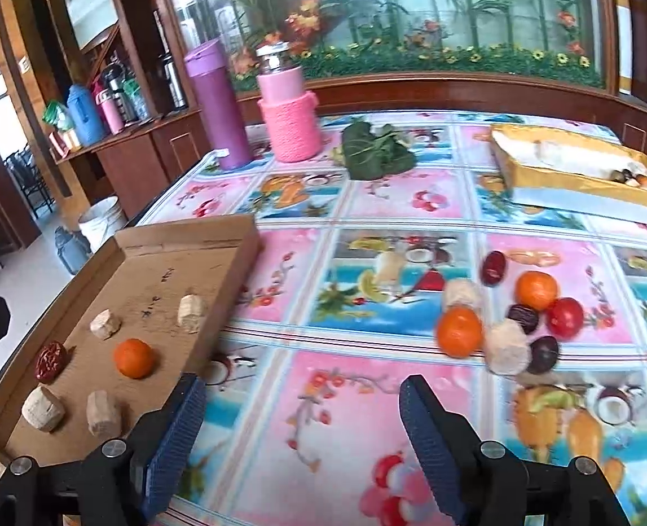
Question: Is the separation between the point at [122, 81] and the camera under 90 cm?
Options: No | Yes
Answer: No

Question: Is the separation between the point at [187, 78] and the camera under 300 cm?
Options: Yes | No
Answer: Yes

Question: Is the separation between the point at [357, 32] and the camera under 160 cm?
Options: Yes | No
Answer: Yes

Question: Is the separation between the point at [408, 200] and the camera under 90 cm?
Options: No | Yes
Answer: Yes

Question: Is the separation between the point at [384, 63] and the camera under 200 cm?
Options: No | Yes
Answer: Yes

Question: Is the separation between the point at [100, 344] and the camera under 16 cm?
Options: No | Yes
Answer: No

